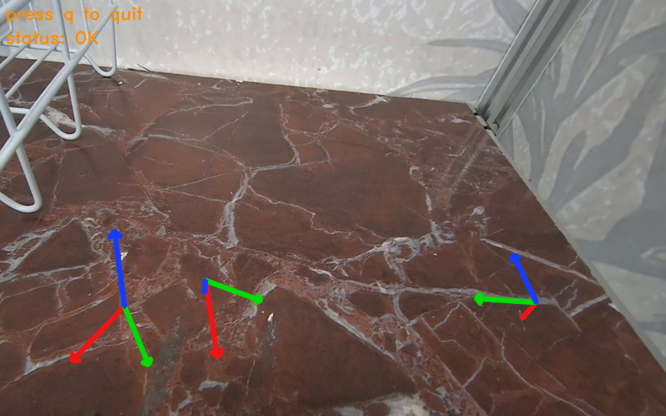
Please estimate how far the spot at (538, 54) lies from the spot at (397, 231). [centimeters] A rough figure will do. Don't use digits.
thirty-one centimetres
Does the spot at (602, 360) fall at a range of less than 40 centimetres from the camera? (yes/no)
yes
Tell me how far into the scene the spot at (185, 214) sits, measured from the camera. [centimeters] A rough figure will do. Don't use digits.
twenty-three centimetres
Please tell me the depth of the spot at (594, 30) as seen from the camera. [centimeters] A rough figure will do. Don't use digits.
forty-one centimetres
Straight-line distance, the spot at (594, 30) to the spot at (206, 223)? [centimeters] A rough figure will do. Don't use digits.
forty-three centimetres
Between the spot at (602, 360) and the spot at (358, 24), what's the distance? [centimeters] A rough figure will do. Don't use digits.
thirty-seven centimetres
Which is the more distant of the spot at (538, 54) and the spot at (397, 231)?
the spot at (538, 54)
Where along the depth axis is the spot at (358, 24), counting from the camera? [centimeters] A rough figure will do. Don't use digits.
forty-two centimetres
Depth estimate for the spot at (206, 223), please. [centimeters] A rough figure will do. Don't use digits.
twenty-three centimetres
